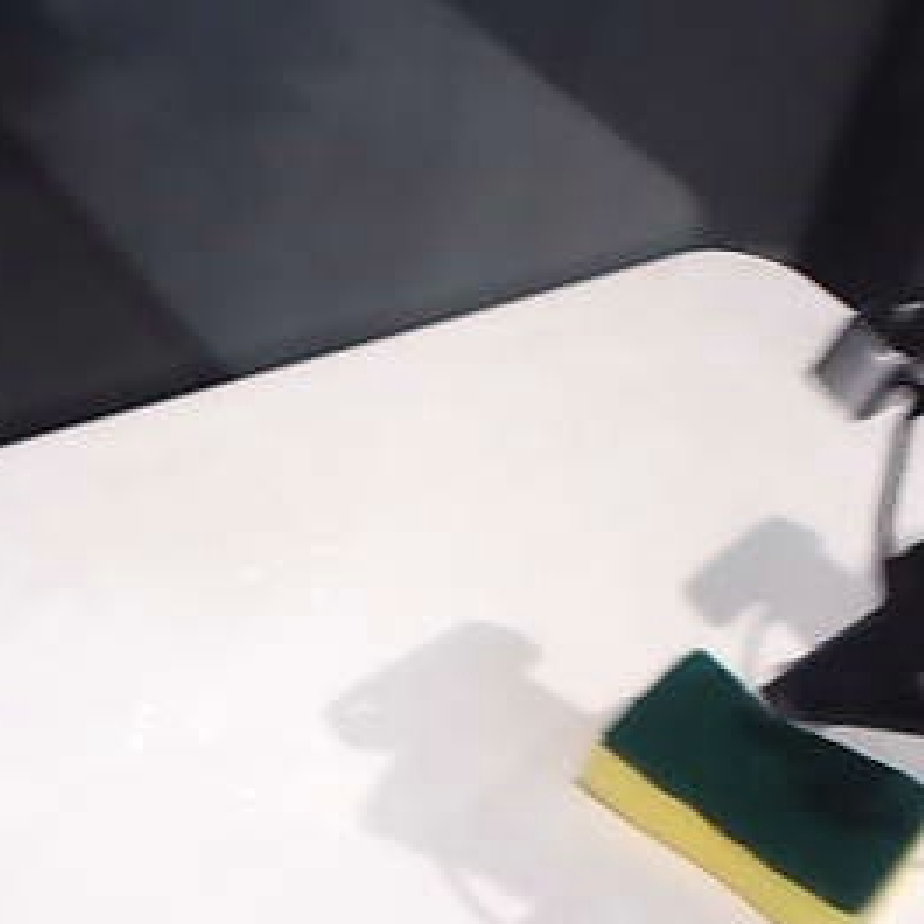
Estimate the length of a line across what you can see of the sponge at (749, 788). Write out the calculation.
Real span ≈ 10.2 cm
Opposite edges: (631, 709), (887, 880)
Span in the image = √((887 − 631)² + (880 − 709)²) = 308 px
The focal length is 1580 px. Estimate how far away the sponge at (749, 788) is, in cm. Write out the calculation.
Depth = focal length × real span ÷ span in the image = 1580 × 10.2 ÷ 308 = 52.3 cm
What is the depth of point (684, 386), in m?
0.746
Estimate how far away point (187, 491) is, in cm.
64.7
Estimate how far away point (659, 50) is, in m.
0.750
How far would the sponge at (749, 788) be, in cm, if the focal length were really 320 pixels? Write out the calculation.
Depth = focal length × real span ÷ span in the image = 320 × 10.2 ÷ 308 = 10.6 cm
